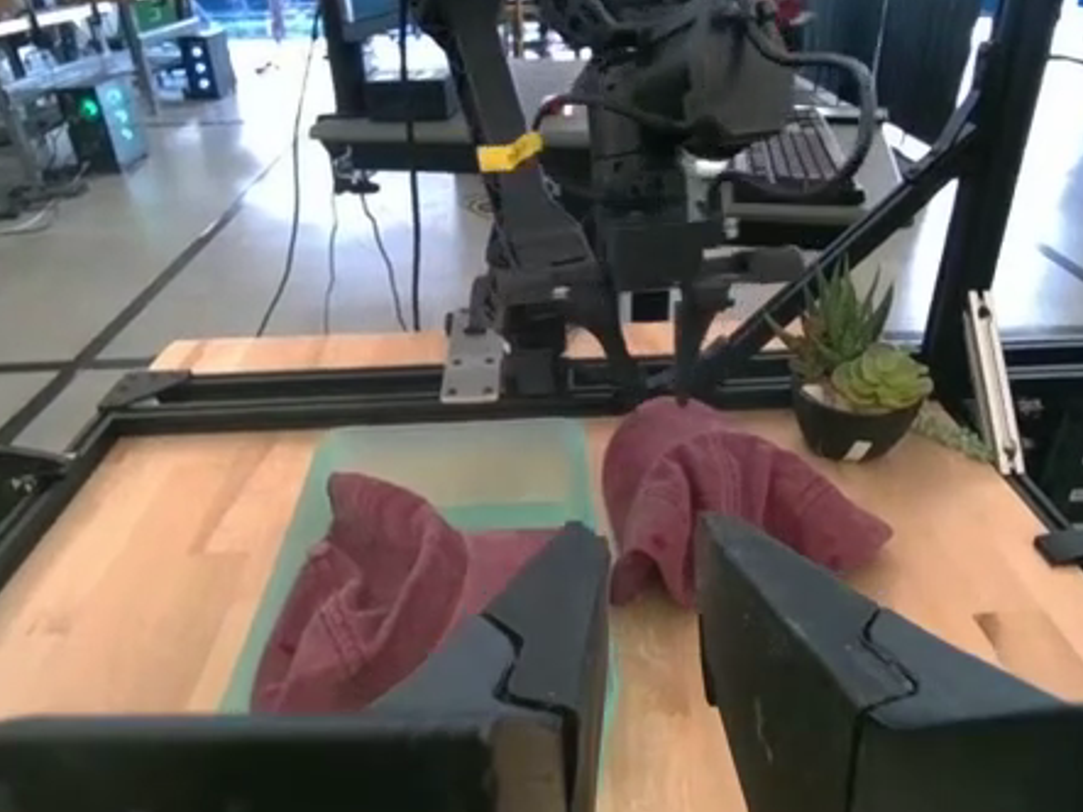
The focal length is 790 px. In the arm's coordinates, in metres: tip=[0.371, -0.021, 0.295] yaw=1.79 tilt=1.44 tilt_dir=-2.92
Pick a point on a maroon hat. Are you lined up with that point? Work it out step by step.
Maroon hat: pixel (688, 465)
Going straight down, the gripper lands: below the picture
Gap right in the picture ≈ 0.062 m
Gap up in the picture ≈ 0.355 m
Picture right, in the arm's axes = (cos(yaw), sin(yaw)) = (cos(1.79), sin(1.79)) = (-0.217, 0.976)
Picture up, in the arm's axes = (-sin(yaw), cos(yaw)) = (-0.976, -0.217)
Move = gap right × picture right + gap up × picture up = 0.062 × (-0.217, 0.976) + 0.355 × (-0.976, -0.217) = (-0.360, -0.017) m
Goal = tip + move = (0.371, -0.021) + (-0.360, -0.017) = (0.011, -0.038) m
Distance to move = √((-0.360)² + (-0.017)²) = 0.360 m
Lined up (within 0.02 m)? 0.360 ≥ 0.02, so no
